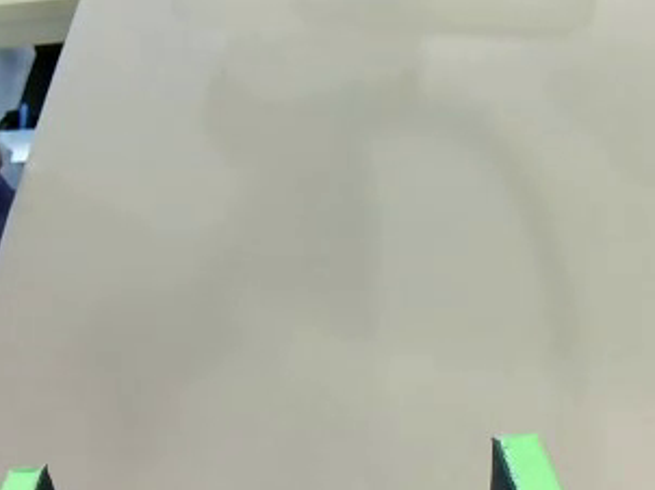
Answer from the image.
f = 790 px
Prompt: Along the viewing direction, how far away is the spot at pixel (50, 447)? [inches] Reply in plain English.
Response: From the lens, the spot at pixel (50, 447) is about 18.1 inches away.

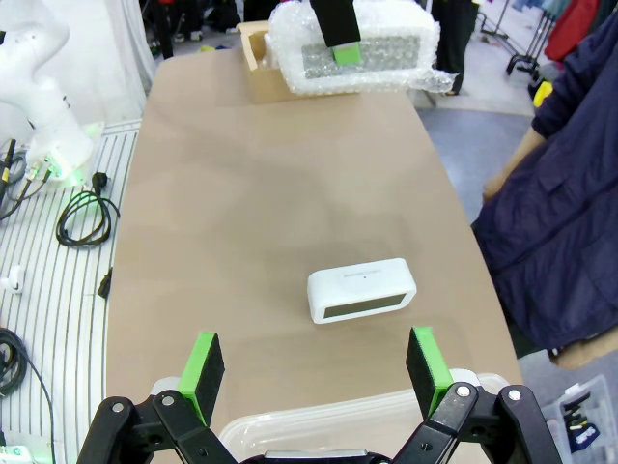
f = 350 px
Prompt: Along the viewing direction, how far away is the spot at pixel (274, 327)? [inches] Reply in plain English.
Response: From the lens, the spot at pixel (274, 327) is about 18.4 inches away.

